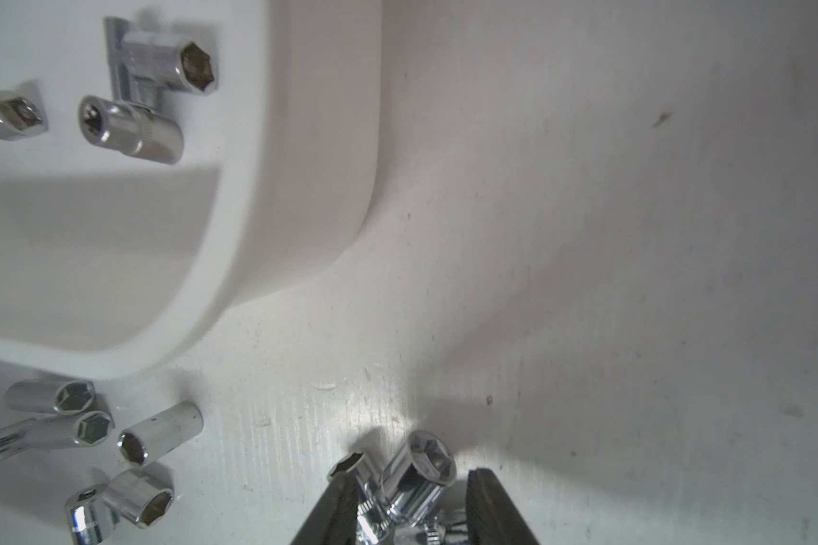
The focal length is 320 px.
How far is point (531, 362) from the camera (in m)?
0.10
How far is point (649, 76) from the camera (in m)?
0.08
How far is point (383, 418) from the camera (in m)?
0.12
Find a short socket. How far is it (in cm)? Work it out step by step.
Position in the image: (137, 496)
Edges: (111, 481), (164, 514)
Span in the image = sqrt((164 - 111)^2 + (514 - 481)^2) = 62 px
Actual span: about 3.1 cm
Distance from the camera = focal length * actual span / span in the image = 320 * 3.1 / 62 = 16.0 cm
